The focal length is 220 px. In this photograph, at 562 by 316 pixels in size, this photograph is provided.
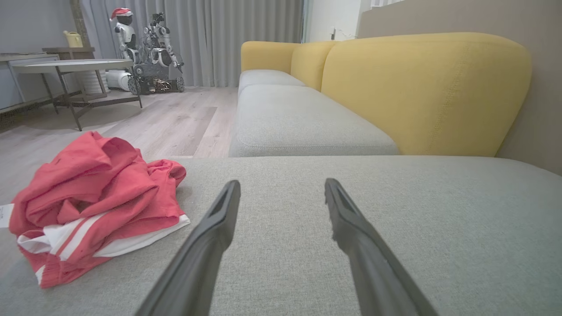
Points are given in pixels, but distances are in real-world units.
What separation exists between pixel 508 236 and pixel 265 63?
2833 mm

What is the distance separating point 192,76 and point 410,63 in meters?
3.457

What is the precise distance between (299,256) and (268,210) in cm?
8.5

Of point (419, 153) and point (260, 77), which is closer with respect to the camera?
point (419, 153)

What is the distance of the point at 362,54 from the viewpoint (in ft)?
3.401

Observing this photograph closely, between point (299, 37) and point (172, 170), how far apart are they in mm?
3705

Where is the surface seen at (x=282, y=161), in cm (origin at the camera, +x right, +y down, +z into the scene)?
(0.3, -1.3, 46.6)

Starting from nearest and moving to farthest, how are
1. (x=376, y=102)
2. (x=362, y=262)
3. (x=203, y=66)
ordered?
(x=362, y=262), (x=376, y=102), (x=203, y=66)

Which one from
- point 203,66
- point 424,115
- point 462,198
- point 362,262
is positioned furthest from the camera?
point 203,66

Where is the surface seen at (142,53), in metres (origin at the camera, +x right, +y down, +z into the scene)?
(-1.967, -1.616, 2.943)

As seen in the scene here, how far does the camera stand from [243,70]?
276.6cm

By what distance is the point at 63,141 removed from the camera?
1.371 m

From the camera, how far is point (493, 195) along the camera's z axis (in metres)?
0.368

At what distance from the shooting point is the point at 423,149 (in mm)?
687

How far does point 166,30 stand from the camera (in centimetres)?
273.5

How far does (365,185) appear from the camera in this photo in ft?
1.230

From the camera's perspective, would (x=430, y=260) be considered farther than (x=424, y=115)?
No

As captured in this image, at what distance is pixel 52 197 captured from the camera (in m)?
0.201

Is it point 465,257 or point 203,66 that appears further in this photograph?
point 203,66

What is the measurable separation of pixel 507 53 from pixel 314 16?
269.4 cm

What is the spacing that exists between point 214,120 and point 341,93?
1185 mm

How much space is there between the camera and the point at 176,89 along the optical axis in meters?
2.959

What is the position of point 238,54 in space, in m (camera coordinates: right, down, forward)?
(-0.679, -1.794, 3.369)
